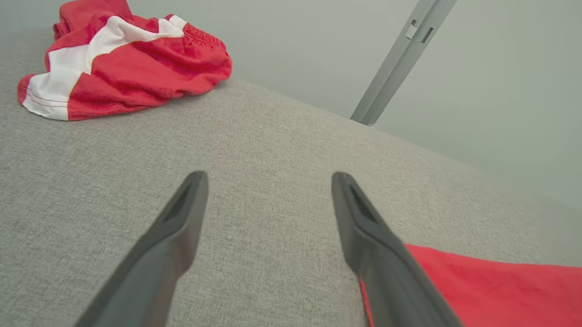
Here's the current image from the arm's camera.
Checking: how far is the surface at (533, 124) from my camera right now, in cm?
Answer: 77.0 centimeters
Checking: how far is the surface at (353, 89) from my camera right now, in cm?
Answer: 75.1 centimeters
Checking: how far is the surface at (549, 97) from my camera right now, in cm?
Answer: 73.1 centimeters
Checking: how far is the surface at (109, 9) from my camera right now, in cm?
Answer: 34.8 centimeters
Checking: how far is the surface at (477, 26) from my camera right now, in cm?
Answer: 64.8 centimeters
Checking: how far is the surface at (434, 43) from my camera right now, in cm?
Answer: 67.2 centimeters
